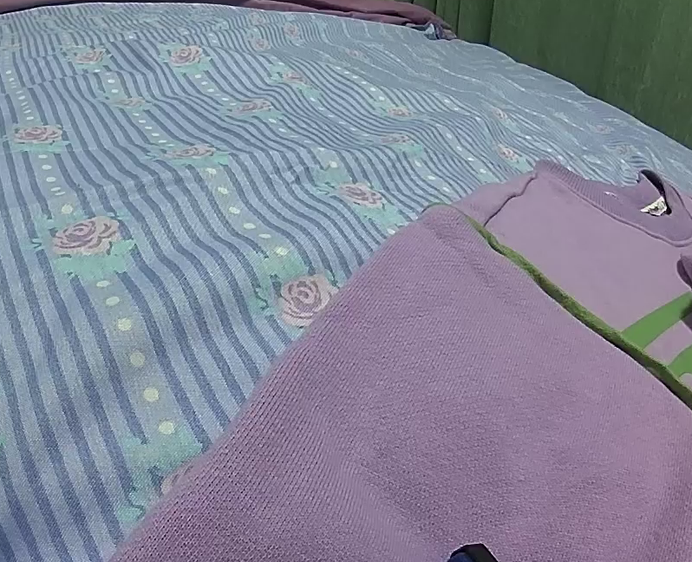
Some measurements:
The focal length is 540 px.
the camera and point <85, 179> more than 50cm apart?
no
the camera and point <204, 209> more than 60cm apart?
no
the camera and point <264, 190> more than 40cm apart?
no
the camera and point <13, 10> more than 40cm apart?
yes
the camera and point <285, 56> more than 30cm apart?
yes
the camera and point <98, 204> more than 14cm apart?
yes
